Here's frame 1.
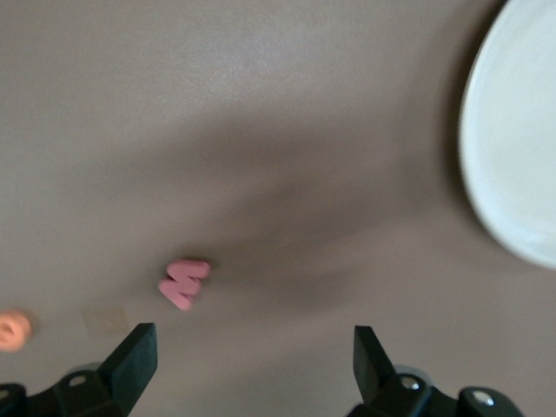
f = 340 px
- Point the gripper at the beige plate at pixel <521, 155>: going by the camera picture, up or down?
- Up.
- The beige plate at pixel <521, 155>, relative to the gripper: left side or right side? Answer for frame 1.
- Going by the photo, right.
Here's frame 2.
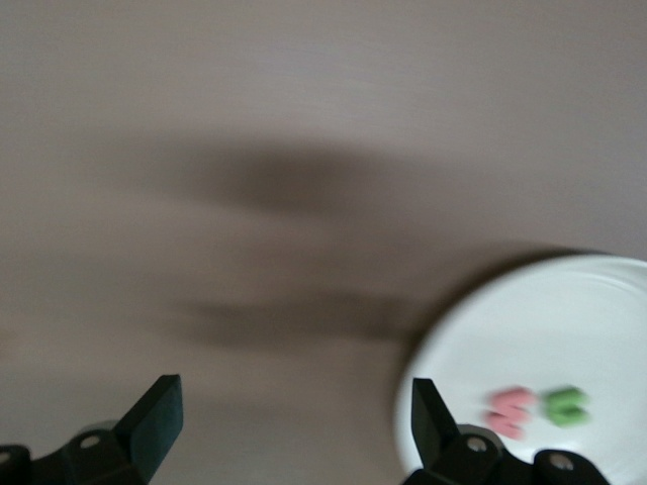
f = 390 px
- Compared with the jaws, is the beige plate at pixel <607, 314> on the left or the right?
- Hmm, right.
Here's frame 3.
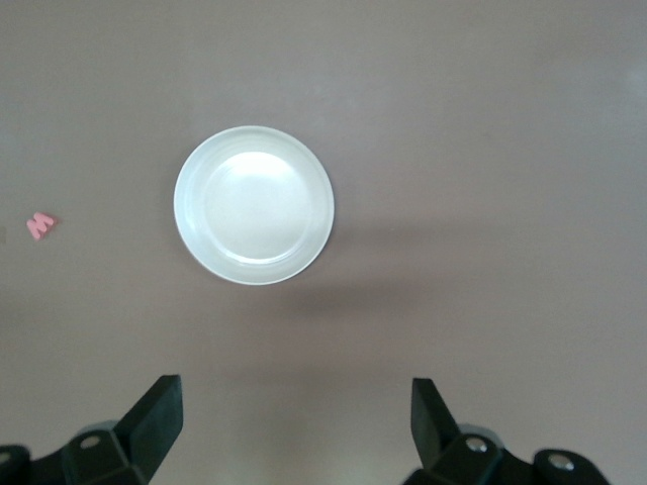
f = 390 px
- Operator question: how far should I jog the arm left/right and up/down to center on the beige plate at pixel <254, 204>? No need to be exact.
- About 8 centimeters to the left and 7 centimeters up.
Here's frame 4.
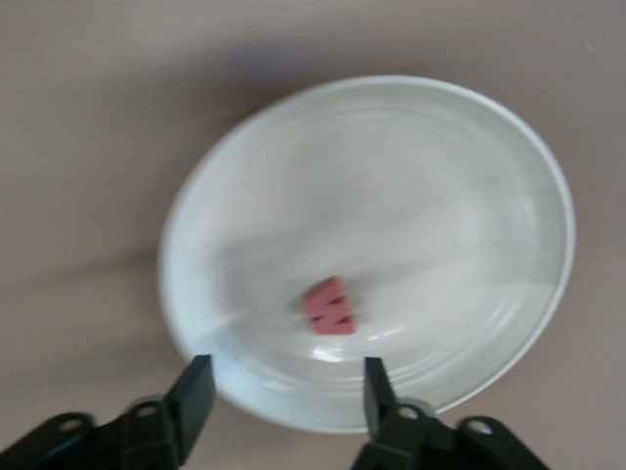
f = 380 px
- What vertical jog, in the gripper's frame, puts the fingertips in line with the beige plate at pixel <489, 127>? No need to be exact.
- A correction of 11 centimeters up.
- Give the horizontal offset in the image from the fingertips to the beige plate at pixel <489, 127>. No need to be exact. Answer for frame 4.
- Something like 9 centimeters to the right.
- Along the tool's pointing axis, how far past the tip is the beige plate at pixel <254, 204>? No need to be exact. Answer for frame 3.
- 35 centimeters or so.
